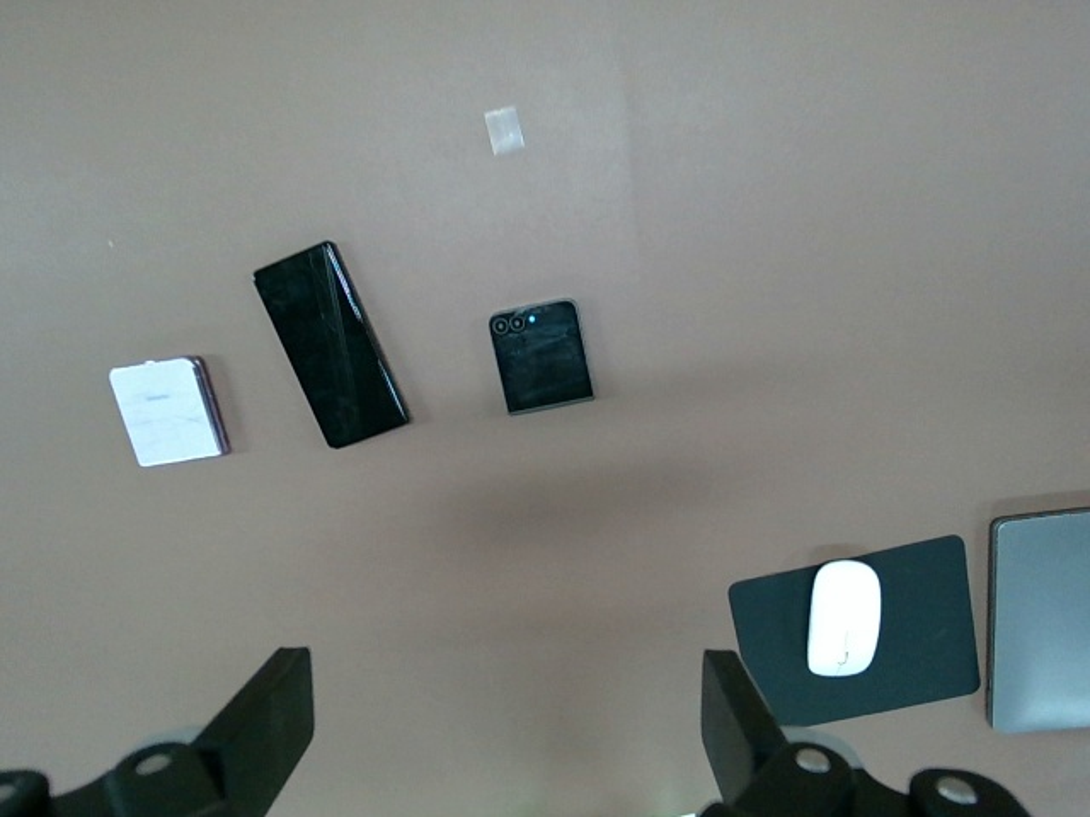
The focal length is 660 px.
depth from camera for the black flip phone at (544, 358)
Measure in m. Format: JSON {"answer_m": 0.534}
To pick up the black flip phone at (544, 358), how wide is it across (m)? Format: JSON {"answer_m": 0.070}
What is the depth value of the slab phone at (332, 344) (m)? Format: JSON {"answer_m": 0.535}
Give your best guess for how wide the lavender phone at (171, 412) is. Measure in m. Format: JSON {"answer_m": 0.080}
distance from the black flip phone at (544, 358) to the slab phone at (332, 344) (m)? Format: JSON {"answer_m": 0.172}
